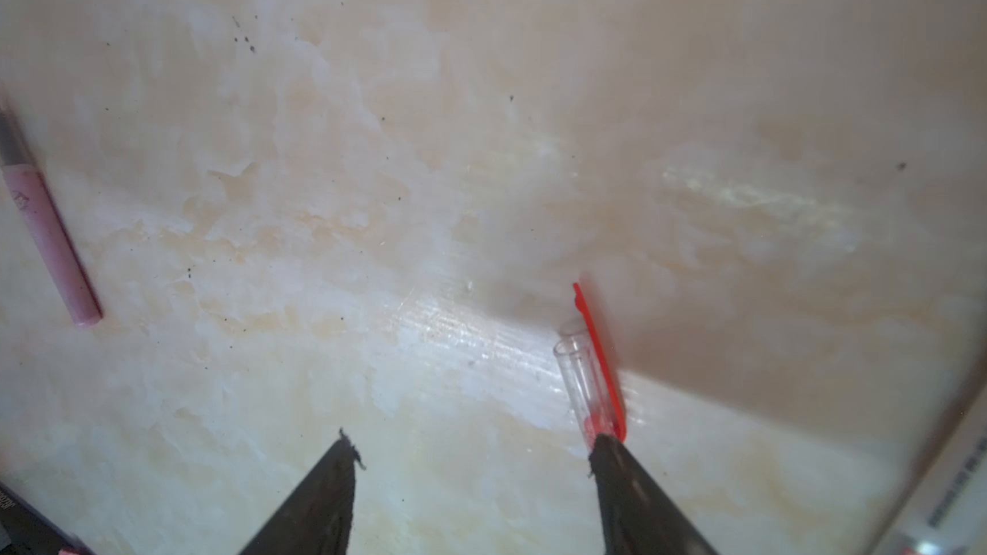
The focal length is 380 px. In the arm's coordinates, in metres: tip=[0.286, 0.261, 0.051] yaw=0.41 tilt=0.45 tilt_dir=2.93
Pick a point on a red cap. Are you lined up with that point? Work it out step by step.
Red cap: at (592, 383)
Spot straight below the gripper: (510, 374)
Error right in the image ≈ 0.026 m
Error up in the image ≈ 0.003 m
Image right, in the arm's axes = (cos(yaw), sin(yaw)) = (cos(0.41), sin(0.41)) = (0.917, 0.399)
Image up, in the arm's axes = (-sin(yaw), cos(yaw)) = (-0.399, 0.917)
Move = error right × image right + error up × image up = 0.026 × (0.917, 0.399) + 0.003 × (-0.399, 0.917) = (0.023, 0.013) m
New position = tip + move = (0.286, 0.261) + (0.023, 0.013) = (0.309, 0.274) m
Length of the move = √(0.023² + 0.013²) = 0.026 m
Lined up (within 0.02 m)? 0.026 ≥ 0.02, so no
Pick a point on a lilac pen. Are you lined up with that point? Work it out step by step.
Lilac pen: at (38, 211)
Spot straight below the gripper: (510, 374)
Error right in the image ≈ -0.249 m
Error up in the image ≈ 0.041 m
Image right, in the arm's axes = (cos(yaw), sin(yaw)) = (cos(0.41), sin(0.41)) = (0.917, 0.399)
Image up, in the arm's axes = (-sin(yaw), cos(yaw)) = (-0.399, 0.917)
Move = error right × image right + error up × image up = -0.249 × (0.917, 0.399) + 0.041 × (-0.399, 0.917) = (-0.245, -0.062) m
New position = tip + move = (0.286, 0.261) + (-0.245, -0.062) = (0.041, 0.199) m
Length of the move = √((-0.245)² + (-0.062)²) = 0.253 m
Lined up (within 0.02 m)? 0.253 ≥ 0.02, so no
